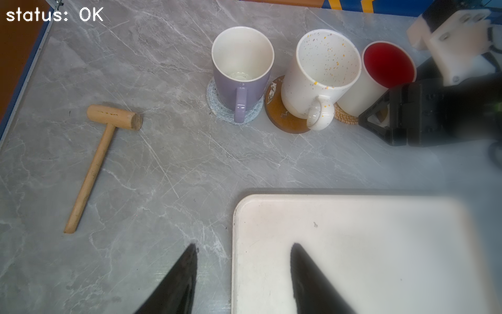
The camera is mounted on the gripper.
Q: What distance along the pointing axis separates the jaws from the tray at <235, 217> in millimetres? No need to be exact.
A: 132
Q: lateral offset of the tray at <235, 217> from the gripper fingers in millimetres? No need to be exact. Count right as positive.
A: -15
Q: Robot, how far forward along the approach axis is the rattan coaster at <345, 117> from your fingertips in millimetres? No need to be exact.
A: 257
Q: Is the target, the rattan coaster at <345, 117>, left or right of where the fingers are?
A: right
